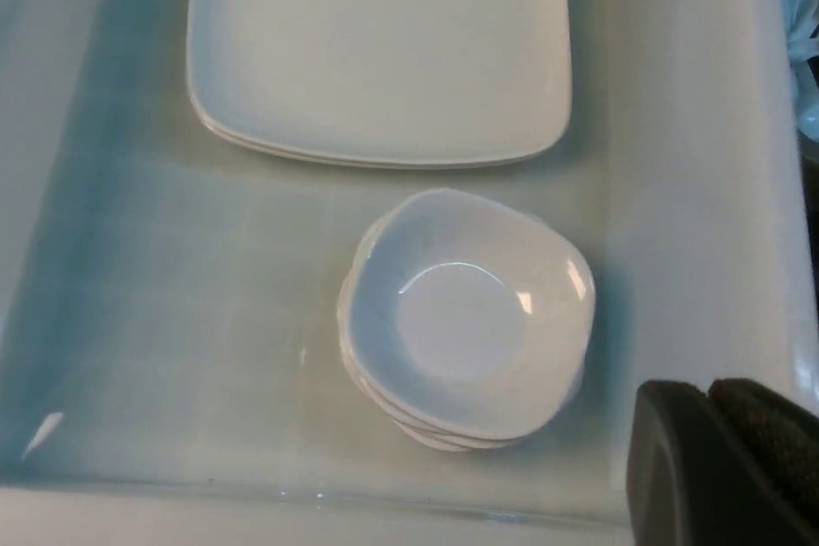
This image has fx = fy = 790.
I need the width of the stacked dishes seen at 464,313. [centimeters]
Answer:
13.0cm, roughly.
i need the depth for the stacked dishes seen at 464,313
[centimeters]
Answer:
It's 42.7cm away.
